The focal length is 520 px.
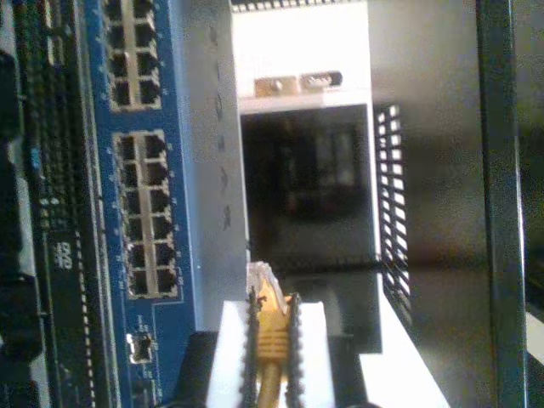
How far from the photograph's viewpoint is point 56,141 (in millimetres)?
255

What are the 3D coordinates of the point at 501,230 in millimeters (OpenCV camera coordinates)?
(116, 15, 270)

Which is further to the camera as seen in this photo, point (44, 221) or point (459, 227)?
point (459, 227)

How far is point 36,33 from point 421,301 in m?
0.354

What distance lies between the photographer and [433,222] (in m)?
0.391

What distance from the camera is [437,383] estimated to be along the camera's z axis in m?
0.411

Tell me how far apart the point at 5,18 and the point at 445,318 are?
32.6cm

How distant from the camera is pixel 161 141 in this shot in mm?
265

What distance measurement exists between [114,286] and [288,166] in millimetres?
567

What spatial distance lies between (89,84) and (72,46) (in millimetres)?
19

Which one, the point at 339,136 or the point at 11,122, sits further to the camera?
the point at 339,136

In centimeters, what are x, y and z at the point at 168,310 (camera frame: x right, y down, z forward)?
(-5.7, 5.7, 27.1)

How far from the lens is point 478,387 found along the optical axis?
30.5cm

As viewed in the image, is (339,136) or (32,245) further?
(339,136)

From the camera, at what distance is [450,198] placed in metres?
0.339

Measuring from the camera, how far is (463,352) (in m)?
0.334

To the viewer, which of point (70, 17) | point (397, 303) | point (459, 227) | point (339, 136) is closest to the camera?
point (70, 17)

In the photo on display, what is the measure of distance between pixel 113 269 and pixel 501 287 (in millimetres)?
203

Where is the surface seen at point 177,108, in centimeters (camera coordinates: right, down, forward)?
(-5.1, -4.8, 26.3)

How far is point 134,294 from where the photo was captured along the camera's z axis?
0.272 m

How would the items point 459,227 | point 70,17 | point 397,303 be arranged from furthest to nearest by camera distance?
point 397,303, point 459,227, point 70,17

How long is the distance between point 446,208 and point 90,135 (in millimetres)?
229

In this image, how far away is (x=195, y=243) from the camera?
27.9cm
